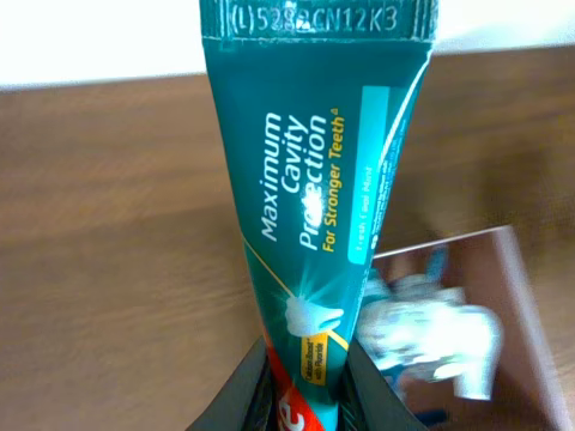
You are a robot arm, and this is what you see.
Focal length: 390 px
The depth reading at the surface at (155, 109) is 40.7 cm.
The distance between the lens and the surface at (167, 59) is 41.2 cm.
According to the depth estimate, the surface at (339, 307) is 6.6 cm from the camera.
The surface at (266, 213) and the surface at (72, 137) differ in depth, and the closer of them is the surface at (266, 213).
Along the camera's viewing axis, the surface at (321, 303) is 6.6 cm out.
